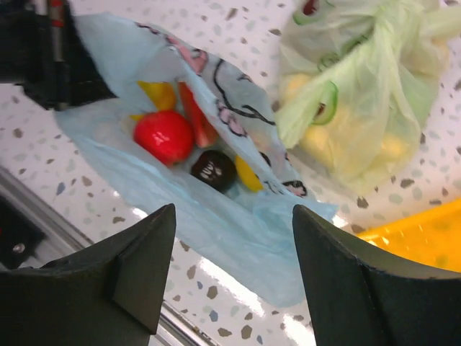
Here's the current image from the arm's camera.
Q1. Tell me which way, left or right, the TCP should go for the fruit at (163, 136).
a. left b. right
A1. a

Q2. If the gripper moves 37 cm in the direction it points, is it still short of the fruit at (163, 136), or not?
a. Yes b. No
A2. b

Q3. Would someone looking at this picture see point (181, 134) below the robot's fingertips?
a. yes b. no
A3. b

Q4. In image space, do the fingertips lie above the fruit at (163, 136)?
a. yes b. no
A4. b

